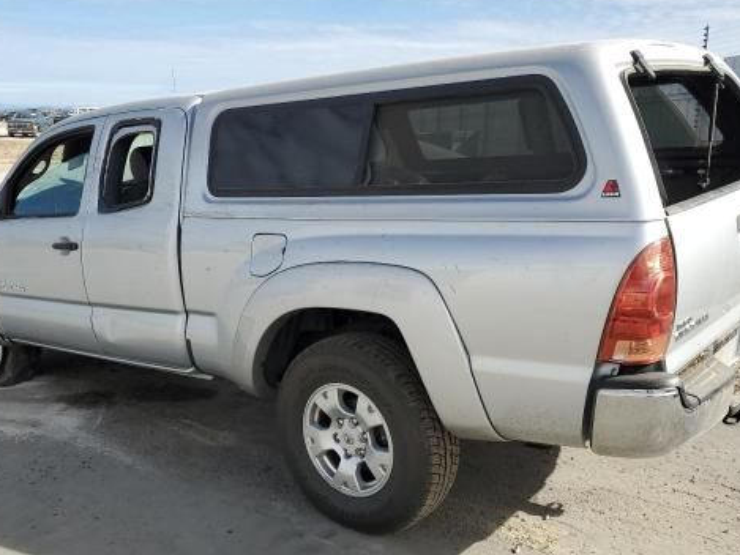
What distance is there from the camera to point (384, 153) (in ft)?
10.8

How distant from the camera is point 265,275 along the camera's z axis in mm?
3491

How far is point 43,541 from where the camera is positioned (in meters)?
3.30

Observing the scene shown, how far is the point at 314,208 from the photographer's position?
337 centimetres

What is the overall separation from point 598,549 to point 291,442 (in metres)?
1.40

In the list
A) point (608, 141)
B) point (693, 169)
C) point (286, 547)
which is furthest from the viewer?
point (693, 169)

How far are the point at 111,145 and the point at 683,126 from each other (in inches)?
120

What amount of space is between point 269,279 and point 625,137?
5.23ft

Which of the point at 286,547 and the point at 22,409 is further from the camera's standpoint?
the point at 22,409

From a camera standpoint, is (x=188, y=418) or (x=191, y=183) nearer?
(x=191, y=183)

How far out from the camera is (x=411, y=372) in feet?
10.4

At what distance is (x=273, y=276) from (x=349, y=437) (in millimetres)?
781

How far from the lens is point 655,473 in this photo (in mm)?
3973

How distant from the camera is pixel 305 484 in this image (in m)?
3.51

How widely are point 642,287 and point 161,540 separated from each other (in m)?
2.23

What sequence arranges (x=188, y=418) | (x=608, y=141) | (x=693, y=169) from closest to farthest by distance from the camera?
(x=608, y=141) → (x=693, y=169) → (x=188, y=418)

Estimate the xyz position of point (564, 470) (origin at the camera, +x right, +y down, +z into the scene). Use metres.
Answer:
(0.99, 0.99, 4.02)

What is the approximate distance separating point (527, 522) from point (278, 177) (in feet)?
6.33

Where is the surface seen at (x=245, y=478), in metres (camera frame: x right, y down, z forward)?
(-0.64, 1.03, 3.93)

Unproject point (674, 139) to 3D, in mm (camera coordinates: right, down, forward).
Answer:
(1505, -682, 3969)

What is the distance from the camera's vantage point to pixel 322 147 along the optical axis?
136 inches

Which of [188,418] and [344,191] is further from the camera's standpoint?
[188,418]

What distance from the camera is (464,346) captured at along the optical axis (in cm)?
295
